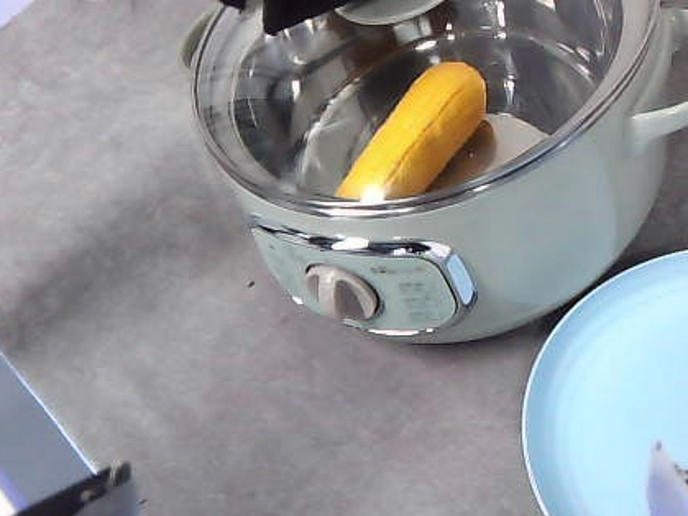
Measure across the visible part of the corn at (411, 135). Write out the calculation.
Actual size ≈ 4.2 cm
Endpoints: (387, 117), (447, 163)
Size in the image = √((447 - 387)² + (163 - 117)²) = 76 px
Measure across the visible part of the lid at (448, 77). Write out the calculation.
Actual size ≈ 22.2 cm
Endpoints: (206, 138), (652, 27)
Size in the image = √((652 - 206)² + (138 - 27)²) = 460 px
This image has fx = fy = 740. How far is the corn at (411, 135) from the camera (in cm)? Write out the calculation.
Depth = focal length · actual size / size in the image = 740 · 4.2 / 76 = 40.9 cm
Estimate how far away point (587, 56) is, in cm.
42.0
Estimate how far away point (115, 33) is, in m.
0.678
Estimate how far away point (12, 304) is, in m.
0.538
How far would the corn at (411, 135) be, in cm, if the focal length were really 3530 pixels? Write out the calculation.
Depth = focal length · actual size / size in the image = 3530 · 4.2 / 76 = 195.1 cm
